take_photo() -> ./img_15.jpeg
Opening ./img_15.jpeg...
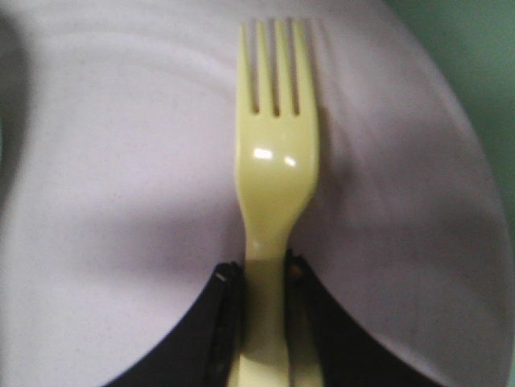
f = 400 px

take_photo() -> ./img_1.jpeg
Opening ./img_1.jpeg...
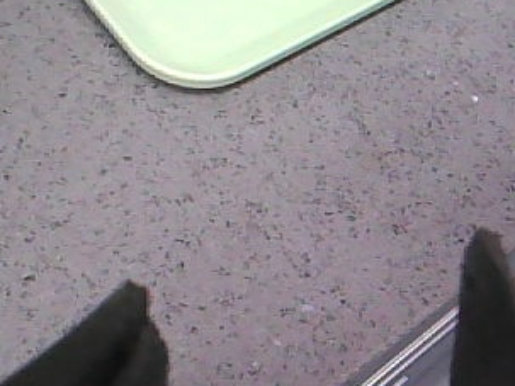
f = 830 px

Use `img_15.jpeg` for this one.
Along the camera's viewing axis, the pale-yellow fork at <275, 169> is 10.5 cm out.
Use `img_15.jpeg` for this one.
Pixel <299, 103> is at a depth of 10.3 cm.
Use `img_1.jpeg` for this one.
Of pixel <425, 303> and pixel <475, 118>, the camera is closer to pixel <425, 303>.
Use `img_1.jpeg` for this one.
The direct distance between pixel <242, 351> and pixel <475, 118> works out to 15.8 cm.
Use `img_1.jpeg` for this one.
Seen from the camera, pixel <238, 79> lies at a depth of 36.5 cm.
